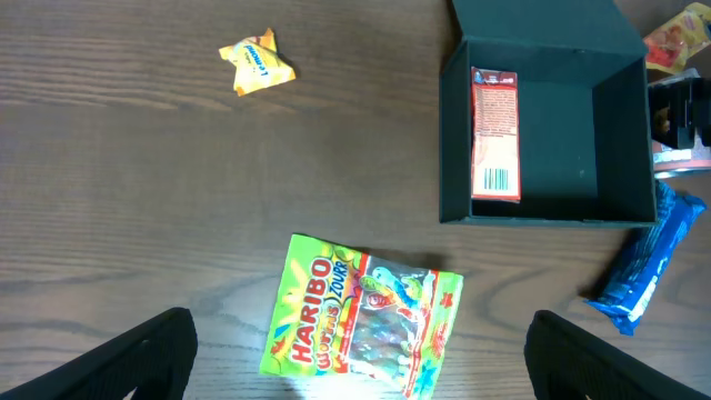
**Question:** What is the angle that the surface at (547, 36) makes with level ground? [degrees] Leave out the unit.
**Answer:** 20

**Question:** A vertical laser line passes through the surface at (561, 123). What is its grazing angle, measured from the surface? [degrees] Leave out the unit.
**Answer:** 89

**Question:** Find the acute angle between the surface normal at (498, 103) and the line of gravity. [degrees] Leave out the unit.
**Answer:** 2

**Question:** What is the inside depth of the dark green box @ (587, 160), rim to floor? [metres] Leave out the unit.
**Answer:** 0.076

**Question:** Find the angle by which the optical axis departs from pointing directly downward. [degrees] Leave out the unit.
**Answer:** 8

